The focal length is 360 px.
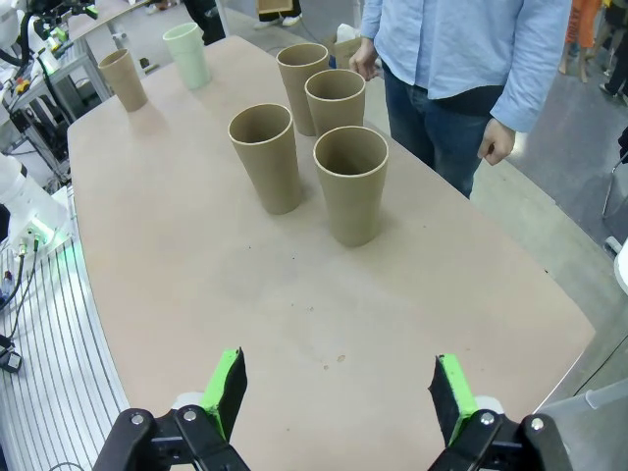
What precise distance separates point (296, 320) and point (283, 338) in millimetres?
30

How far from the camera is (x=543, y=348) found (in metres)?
0.390

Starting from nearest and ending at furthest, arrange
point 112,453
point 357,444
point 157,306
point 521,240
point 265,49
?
point 112,453
point 357,444
point 157,306
point 521,240
point 265,49

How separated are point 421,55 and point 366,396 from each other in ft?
2.119

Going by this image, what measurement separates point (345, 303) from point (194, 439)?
15.46 inches

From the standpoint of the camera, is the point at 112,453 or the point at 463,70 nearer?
the point at 112,453

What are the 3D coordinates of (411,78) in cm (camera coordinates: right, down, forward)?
(21.1, -36.3, 68.8)

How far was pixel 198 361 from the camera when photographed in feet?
1.452

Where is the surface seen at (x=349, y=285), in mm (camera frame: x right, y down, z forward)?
(48, 54, 478)

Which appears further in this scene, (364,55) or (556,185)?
(556,185)

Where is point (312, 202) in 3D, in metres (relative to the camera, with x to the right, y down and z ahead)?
(-0.004, -0.069, 0.560)

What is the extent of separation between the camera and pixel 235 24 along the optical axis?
10.041 ft

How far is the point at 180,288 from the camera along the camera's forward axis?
0.505m

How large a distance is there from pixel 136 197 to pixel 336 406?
1.719 feet

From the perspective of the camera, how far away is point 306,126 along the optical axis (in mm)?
635

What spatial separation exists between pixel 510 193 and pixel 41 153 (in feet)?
9.385

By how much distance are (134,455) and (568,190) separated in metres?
2.094

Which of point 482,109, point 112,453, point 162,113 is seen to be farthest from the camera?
point 162,113

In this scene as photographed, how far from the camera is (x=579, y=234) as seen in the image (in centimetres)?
140.5

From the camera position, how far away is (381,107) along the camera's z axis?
2.036m

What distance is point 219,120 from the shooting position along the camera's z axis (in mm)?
715

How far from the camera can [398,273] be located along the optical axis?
478 millimetres

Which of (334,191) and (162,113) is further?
(162,113)
